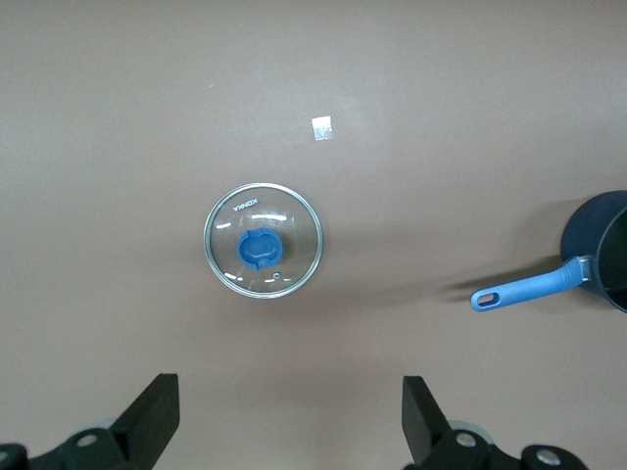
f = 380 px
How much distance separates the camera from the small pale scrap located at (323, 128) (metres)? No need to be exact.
Around 0.53 m.

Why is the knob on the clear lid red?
The knob on the lid is actually blue, not red.

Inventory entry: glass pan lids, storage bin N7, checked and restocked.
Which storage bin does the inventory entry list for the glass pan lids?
Bin N7

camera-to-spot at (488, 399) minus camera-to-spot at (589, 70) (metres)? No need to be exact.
Around 0.10 m deeper.

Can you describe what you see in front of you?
A round clear lid with a blue knob lies on a plain greyish-beige surface, with a small shiny pale square beyond it. At the right edge is part of a dark blue pan with a lighter blue handle. My two black gripper fingers show at the bottom of the view.

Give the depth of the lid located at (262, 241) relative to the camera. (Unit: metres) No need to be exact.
The lid located at (262, 241) sits about 0.51 m away.

